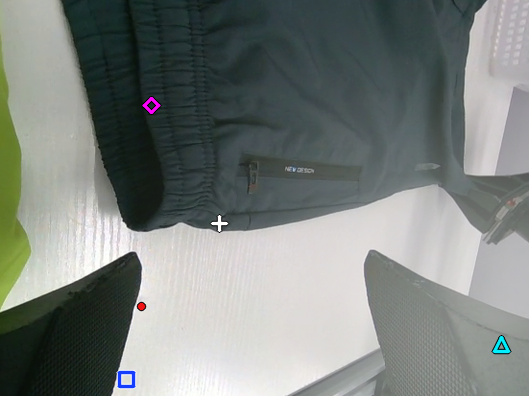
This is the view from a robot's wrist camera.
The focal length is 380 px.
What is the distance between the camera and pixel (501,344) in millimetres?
Its depth is about 66 millimetres.
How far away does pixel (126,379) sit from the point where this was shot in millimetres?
Estimated at 225 millimetres.
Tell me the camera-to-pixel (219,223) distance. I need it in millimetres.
235 millimetres or so.
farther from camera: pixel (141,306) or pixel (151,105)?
Pixel (141,306).
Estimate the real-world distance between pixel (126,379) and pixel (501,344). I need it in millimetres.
I'd say 222 millimetres.
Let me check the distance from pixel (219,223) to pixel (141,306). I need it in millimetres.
Close to 69 millimetres.
